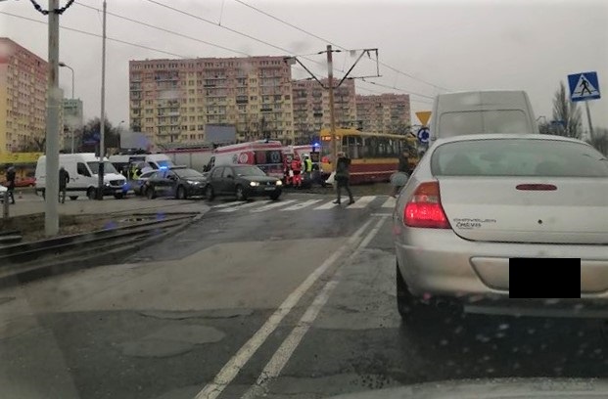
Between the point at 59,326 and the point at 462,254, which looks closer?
the point at 462,254

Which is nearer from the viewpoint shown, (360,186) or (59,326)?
(59,326)

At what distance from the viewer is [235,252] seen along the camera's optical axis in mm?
9414

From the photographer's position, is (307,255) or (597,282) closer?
(597,282)

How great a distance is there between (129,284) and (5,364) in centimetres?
292

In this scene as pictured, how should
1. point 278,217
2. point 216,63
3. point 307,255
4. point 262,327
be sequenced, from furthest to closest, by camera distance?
point 216,63
point 278,217
point 307,255
point 262,327

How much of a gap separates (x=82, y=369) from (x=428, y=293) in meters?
2.46

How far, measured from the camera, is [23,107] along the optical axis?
117 feet

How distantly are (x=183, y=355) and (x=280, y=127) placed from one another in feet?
233

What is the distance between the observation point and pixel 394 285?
255 inches

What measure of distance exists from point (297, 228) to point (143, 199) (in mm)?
15689

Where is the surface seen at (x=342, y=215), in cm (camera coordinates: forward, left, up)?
(1466, -97, -41)

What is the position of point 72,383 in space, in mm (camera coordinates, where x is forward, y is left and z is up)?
(3781, 1517, -1211)

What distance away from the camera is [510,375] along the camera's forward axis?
364cm

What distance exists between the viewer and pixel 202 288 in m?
6.67

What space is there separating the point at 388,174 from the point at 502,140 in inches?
1077

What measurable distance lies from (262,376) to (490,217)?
180cm

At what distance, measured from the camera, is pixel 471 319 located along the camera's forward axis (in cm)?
480

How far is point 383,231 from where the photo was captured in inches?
440

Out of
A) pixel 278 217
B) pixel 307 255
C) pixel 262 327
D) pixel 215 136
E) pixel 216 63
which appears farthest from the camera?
pixel 215 136

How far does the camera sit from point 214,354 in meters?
4.25

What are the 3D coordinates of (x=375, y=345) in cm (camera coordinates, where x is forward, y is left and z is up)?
(433, -54, -110)

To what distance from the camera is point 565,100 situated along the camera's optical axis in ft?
146
